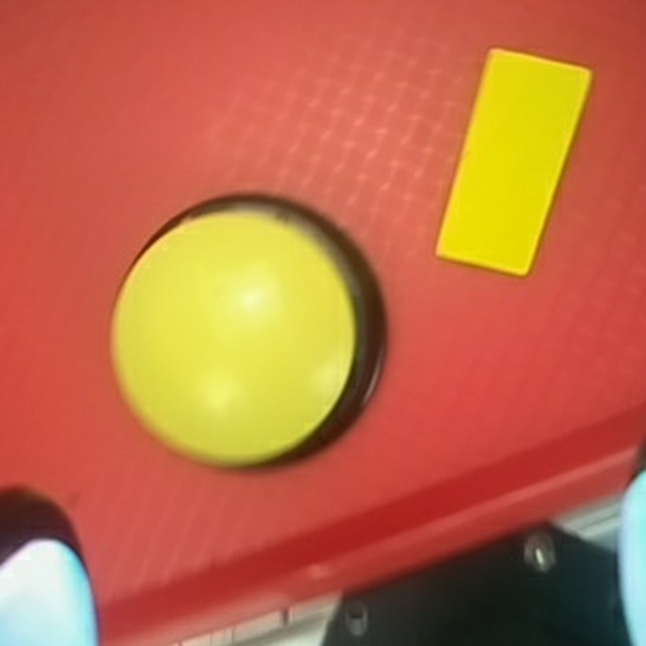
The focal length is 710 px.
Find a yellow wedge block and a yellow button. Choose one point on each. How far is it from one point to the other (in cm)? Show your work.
Yellow wedge block: at (531, 97), depth ≈ 23.9 cm
Yellow button: at (241, 269), depth ≈ 22.0 cm
Difference across the image ≈ 11.1 cm
Depth difference = 23.9 − 22.0 = 1.9 cm
Straight-line distance = √(difference across the image² + depth difference²) = √(11.1² + 1.9²) = 11.3 cm
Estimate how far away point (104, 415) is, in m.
0.262
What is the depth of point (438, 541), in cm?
23.0
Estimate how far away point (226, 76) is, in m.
0.261
